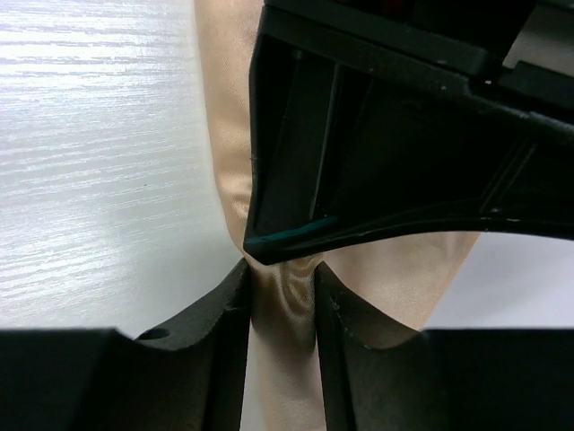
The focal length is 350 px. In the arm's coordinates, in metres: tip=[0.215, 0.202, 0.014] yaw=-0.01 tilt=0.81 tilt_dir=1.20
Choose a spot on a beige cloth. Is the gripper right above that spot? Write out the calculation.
Beige cloth: at (401, 274)
Where the gripper would land: (280, 265)
Error right in the picture ≈ 0.068 m
Error up in the picture ≈ -0.013 m
Picture right, in the arm's axes = (cos(yaw), sin(yaw)) = (cos(-0.01), sin(-0.01)) = (1.000, -0.010)
Picture up, in the arm's axes = (-sin(yaw), cos(yaw)) = (0.010, 1.000)
Move = error right · picture right + error up · picture up = 0.068 · (1.000, -0.010) + (-0.013) · (0.010, 1.000) = (0.068, -0.014) m
New position = tip + move = (0.215, 0.202) + (0.068, -0.014) = (0.283, 0.188) m
Length of the move = √(0.068² + (-0.014)²) = 0.069 m
Lined up (within 0.02 m)? 0.069 ≥ 0.02, so no
